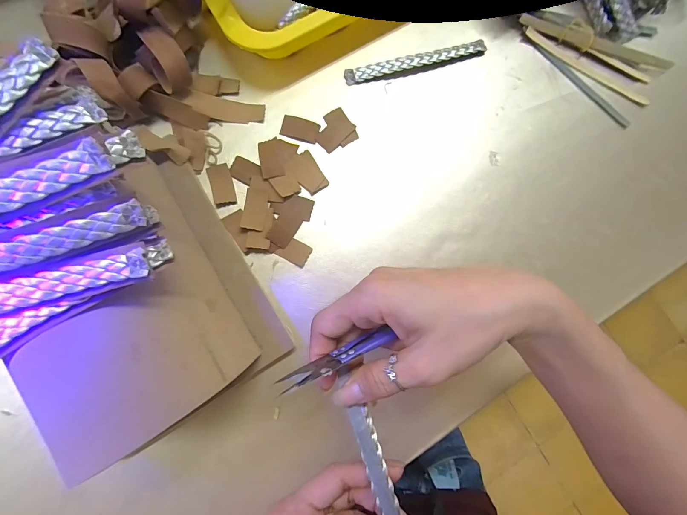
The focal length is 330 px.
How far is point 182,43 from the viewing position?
0.281 metres

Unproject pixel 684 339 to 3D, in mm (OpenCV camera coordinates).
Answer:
(1113, 266, 1093)

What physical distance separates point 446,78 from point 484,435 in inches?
40.11

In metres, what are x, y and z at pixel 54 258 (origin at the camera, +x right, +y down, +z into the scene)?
(-0.137, 0.000, 0.159)

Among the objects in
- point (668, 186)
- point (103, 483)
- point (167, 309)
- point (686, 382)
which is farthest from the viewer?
point (686, 382)

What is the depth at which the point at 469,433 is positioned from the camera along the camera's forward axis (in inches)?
39.29

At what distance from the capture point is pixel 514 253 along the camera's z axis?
0.304 metres

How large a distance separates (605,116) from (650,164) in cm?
6.5

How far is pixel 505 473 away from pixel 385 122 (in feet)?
3.658

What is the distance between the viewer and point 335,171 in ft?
0.989

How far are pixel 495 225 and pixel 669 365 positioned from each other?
127.4cm

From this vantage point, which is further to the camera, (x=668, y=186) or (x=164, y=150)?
(x=668, y=186)

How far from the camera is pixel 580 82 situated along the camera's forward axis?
327mm

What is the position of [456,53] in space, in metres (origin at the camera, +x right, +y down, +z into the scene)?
(0.107, -0.193, 0.317)

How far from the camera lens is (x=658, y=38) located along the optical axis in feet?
1.118

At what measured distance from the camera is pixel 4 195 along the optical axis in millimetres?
145

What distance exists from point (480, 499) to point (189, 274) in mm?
345

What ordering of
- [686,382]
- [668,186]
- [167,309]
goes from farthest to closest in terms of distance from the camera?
[686,382] > [668,186] > [167,309]

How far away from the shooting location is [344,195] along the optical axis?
0.301 metres

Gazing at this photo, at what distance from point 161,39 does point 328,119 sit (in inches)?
5.64

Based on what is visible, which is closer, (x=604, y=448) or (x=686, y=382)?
(x=604, y=448)

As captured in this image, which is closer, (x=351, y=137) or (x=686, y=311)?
(x=351, y=137)

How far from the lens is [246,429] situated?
0.270m
